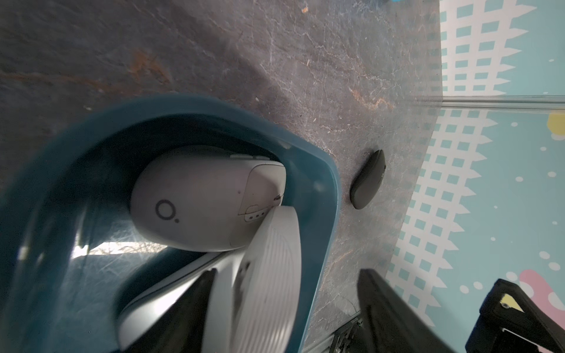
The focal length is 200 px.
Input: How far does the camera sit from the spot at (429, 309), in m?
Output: 0.65 meters, roughly.
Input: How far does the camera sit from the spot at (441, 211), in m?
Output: 0.70 meters, roughly.
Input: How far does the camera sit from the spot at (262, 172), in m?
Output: 0.13 meters, roughly.
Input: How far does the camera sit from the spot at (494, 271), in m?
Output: 0.58 meters, roughly.
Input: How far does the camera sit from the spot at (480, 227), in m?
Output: 0.63 meters, roughly.
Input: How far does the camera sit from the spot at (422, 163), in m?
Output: 0.69 meters, roughly.
